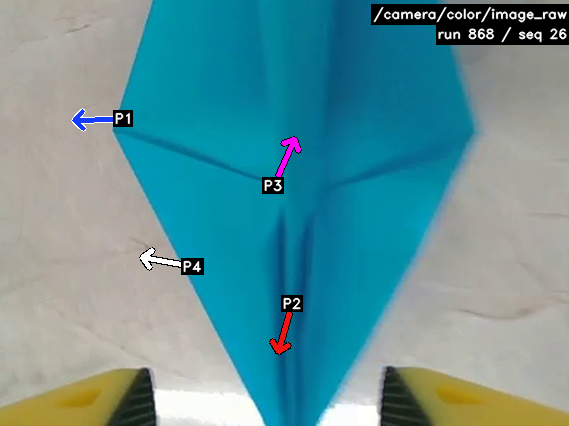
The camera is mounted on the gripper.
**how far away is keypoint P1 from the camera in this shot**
approx. 0.198 m

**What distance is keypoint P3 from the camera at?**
approx. 0.176 m

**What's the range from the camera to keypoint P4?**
approx. 0.202 m

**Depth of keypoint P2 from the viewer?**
approx. 0.191 m

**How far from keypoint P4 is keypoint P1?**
approx. 0.055 m

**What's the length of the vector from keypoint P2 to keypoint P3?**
approx. 0.070 m

